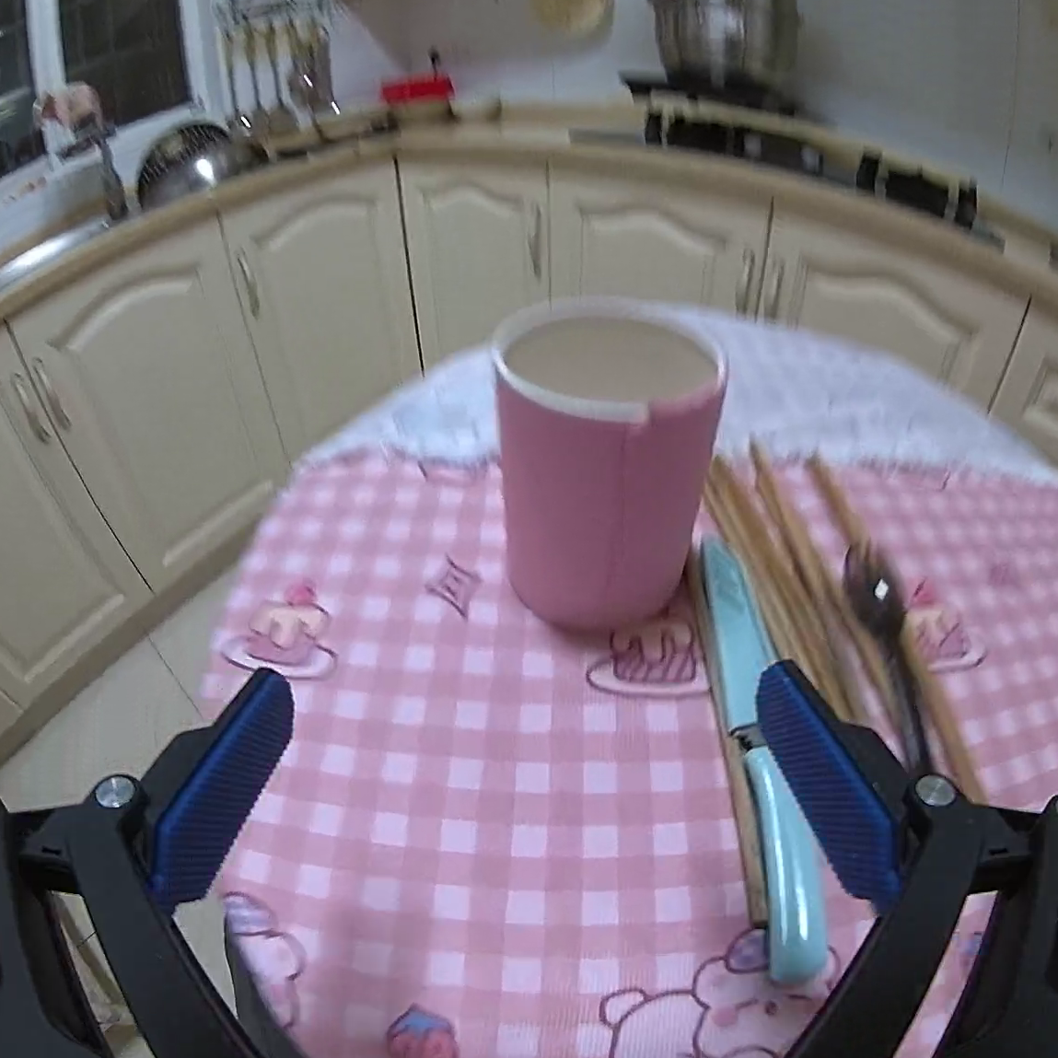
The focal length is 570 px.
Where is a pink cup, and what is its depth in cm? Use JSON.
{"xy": [581, 523], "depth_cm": 20.0}
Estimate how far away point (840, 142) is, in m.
0.658
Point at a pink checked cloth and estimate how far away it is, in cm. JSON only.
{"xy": [483, 873], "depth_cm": 16.1}
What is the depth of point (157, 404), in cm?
87.9
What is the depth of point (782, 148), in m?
0.713
